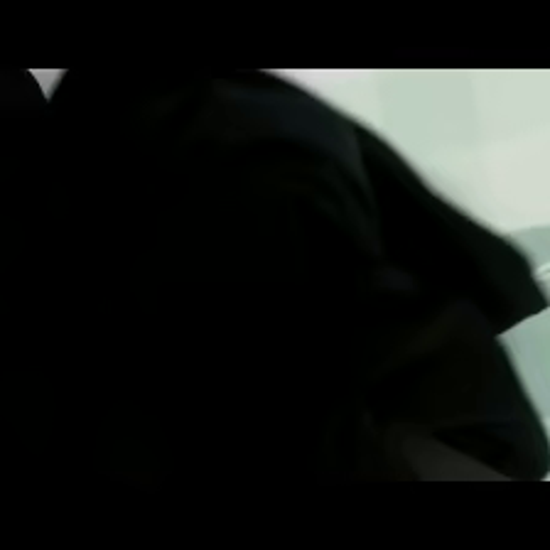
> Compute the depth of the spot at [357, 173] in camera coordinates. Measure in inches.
About 10.1 inches.
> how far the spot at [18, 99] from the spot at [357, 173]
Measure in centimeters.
About 15.5 centimeters.
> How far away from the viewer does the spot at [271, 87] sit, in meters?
About 0.255 meters.
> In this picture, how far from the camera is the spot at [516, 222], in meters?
About 0.254 meters.
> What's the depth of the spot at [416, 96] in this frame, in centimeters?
About 25.1 centimeters.
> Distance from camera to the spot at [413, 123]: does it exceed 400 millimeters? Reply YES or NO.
NO.
